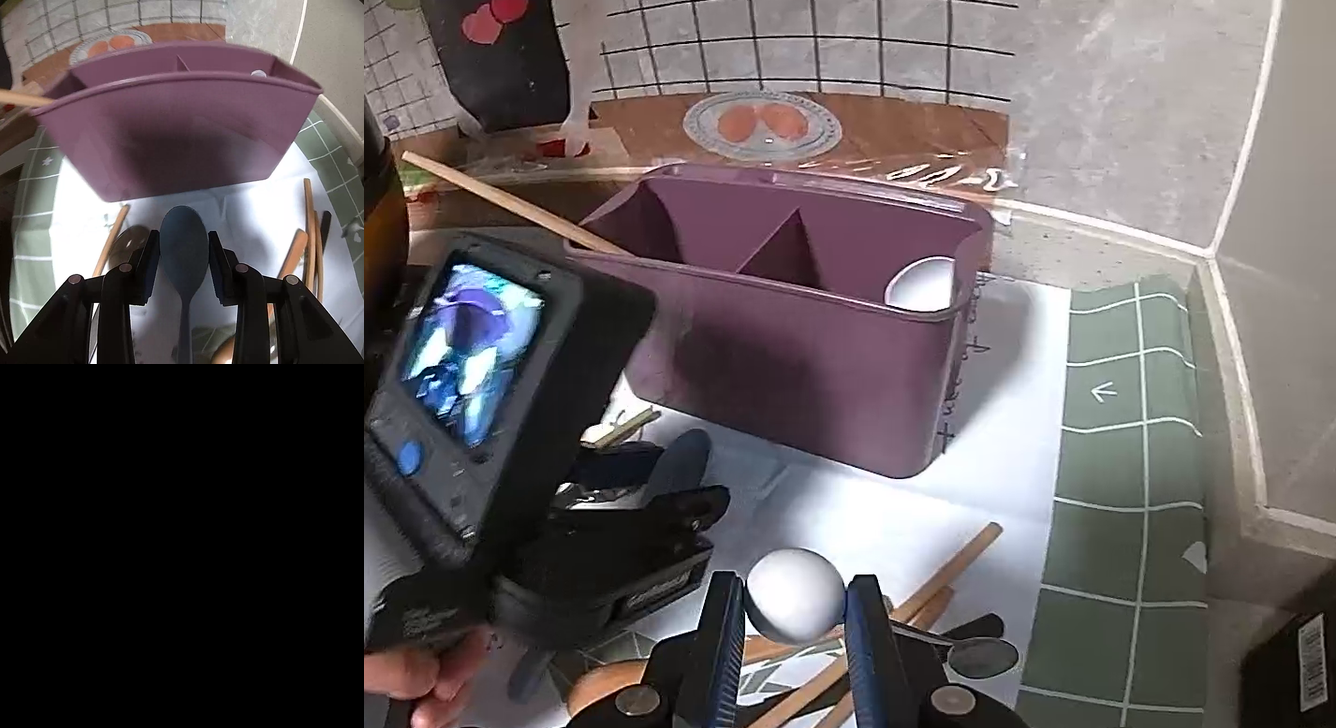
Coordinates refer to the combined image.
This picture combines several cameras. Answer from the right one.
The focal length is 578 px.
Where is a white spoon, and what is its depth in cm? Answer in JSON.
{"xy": [792, 593], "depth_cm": 11.5}
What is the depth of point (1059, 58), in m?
0.245
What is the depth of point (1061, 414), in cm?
29.4
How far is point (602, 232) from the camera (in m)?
0.273
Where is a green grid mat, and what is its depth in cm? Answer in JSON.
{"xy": [1126, 462], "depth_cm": 25.8}
